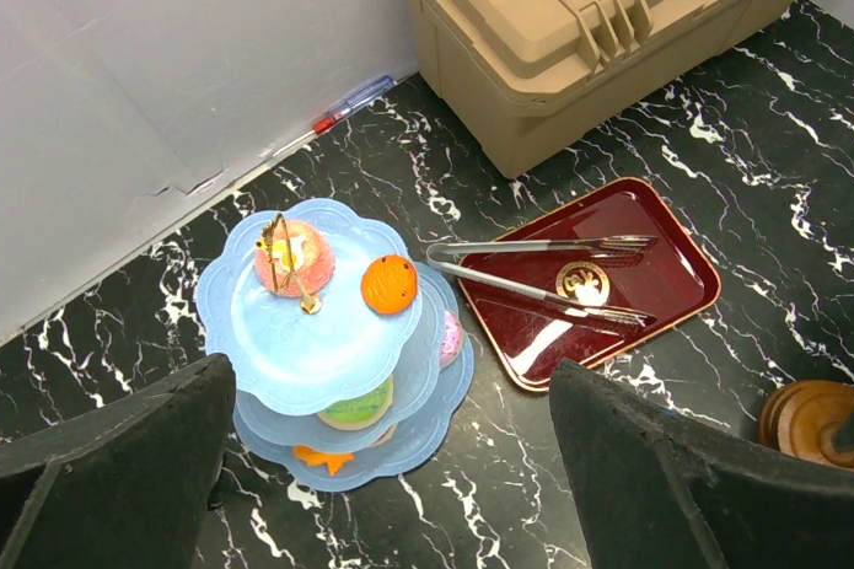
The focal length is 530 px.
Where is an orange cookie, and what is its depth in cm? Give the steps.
Position in the image: (391, 277)
Opposite edges: (389, 256), (389, 313)
Apparent size = 313 - 256 = 57 px
Physical size ~ 4.2 cm
Depth = focal length * physical size / apparent size = 530 * 4.2 / 57 = 39.1 cm
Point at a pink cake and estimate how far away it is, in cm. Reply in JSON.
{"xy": [311, 257], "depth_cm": 36.3}
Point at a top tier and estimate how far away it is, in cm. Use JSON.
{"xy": [311, 361], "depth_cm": 36.2}
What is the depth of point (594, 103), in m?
0.56
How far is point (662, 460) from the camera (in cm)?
8.5
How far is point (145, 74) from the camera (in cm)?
51.0
